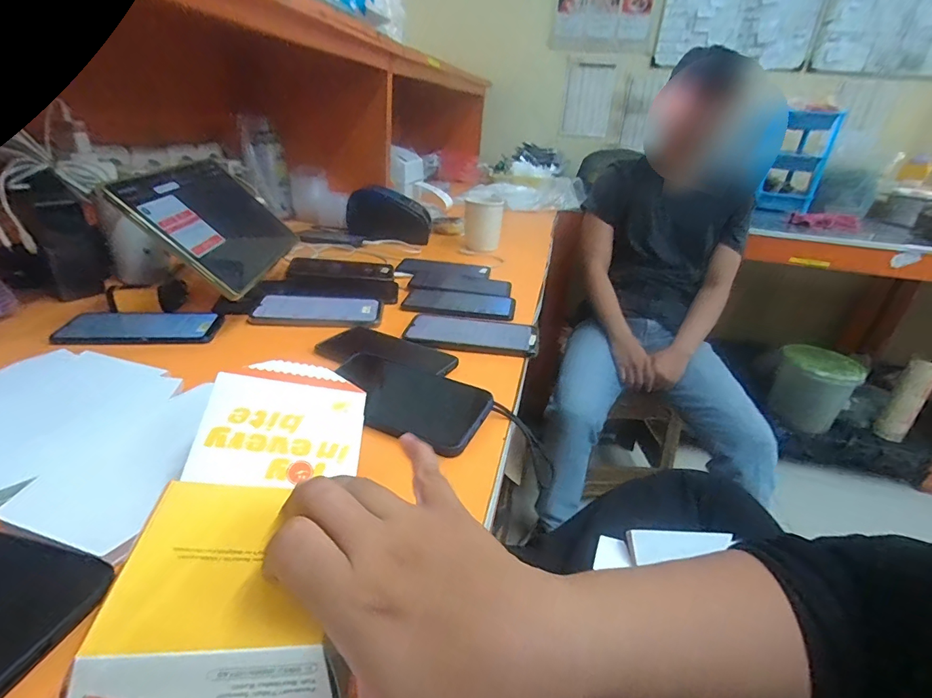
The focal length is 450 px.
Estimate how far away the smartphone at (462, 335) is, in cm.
58.8
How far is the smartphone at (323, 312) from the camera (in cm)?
62.6
